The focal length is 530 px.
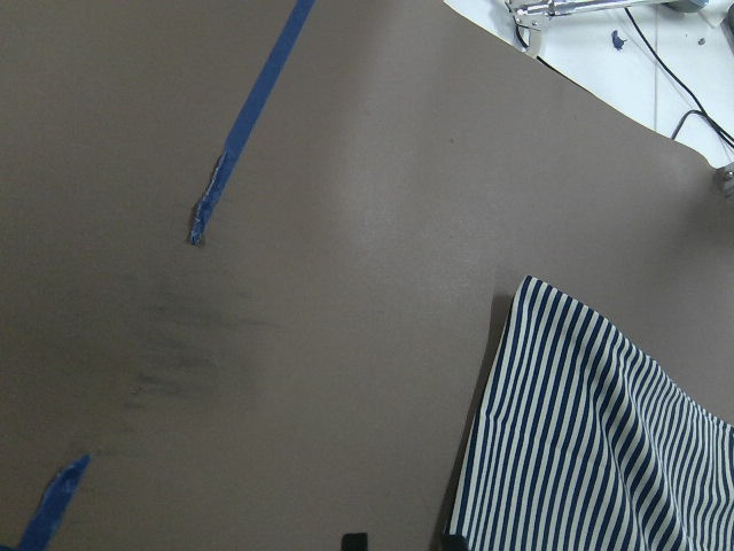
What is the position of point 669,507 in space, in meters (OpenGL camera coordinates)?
(0.177, -0.134, -0.311)

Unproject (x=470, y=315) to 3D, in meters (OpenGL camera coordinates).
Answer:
(0.061, -0.021, -0.313)

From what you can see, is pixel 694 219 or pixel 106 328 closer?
pixel 106 328

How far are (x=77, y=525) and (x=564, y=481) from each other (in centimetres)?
24.1

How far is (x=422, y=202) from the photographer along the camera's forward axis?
32.6 cm

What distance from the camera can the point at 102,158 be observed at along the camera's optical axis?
259 mm

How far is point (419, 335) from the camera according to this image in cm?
29.5

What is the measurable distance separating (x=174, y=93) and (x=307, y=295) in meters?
0.13

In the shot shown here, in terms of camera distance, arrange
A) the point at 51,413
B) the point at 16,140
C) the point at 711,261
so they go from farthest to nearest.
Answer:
the point at 711,261, the point at 16,140, the point at 51,413

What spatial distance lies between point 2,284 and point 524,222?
29.1 cm

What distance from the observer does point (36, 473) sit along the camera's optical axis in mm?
207

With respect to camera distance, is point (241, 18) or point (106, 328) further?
point (241, 18)

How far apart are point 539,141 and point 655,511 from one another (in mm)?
250

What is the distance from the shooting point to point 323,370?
0.27 meters

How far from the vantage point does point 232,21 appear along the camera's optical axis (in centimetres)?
31.6

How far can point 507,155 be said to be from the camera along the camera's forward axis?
36.8cm

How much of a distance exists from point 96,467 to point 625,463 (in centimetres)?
28.1

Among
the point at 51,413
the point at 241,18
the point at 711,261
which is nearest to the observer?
the point at 51,413

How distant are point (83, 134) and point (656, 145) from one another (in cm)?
41.9

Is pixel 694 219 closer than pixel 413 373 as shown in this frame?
No

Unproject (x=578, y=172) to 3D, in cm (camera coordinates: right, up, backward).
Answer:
(15.4, 7.8, -39.1)

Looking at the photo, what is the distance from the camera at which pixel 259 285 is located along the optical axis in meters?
0.27

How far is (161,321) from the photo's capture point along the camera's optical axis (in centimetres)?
24.5
